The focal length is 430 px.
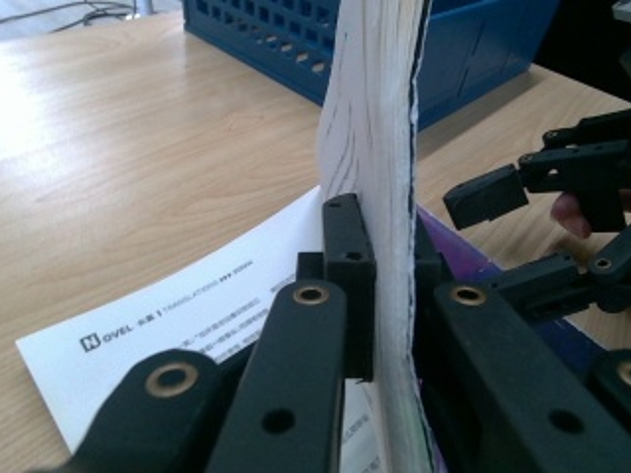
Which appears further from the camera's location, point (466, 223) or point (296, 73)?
point (296, 73)

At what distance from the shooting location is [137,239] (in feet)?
0.731

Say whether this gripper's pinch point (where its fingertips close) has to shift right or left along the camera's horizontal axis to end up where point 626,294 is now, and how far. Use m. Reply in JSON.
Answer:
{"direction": "right", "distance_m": 0.092}

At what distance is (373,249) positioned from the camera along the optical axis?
0.089 meters

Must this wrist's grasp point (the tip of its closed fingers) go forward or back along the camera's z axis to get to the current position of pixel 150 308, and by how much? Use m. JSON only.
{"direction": "forward", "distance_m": 0.081}

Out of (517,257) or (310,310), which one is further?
(517,257)

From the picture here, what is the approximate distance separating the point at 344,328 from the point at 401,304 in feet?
0.045

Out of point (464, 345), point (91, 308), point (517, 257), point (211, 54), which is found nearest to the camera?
point (464, 345)

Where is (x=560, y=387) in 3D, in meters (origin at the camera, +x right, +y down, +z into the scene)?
(0.032, 0.020, 0.053)

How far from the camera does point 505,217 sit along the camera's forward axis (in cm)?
26.4

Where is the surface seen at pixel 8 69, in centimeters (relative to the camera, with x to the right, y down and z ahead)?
(-22.9, -12.5, 33.0)

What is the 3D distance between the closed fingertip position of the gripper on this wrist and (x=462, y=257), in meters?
0.119

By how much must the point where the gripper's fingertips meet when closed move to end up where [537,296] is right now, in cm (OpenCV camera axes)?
(6.7, 1.5, 4.1)

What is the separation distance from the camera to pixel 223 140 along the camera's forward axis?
0.961 feet

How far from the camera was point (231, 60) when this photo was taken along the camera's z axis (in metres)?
0.382

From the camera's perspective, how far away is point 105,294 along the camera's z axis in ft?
0.649

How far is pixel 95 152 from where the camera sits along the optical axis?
10.62 inches

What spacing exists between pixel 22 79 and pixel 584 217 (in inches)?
15.04

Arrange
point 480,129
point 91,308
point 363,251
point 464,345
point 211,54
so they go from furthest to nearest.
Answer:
point 211,54
point 480,129
point 91,308
point 363,251
point 464,345

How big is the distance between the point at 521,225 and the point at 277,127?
179mm

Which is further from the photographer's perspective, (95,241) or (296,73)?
(296,73)

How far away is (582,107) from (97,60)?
42.9cm

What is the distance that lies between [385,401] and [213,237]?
0.535ft

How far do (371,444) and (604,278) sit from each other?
10.1 centimetres

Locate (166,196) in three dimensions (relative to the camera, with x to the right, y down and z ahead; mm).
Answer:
(-84, -23, 248)

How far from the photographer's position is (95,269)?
20.7 centimetres

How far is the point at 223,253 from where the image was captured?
8.64 inches
